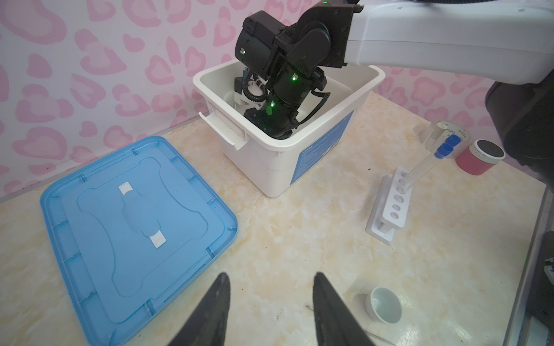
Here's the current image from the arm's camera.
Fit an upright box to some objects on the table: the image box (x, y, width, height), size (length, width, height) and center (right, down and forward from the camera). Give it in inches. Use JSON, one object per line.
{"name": "small white cup", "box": [365, 287, 37, 37], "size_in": [1.7, 1.5, 1.2], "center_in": [6.1, 7.4, 11.7]}
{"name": "white test tube rack", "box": [366, 166, 46, 79], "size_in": [5.1, 1.9, 2.0], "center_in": [8.7, 2.3, 15.5]}

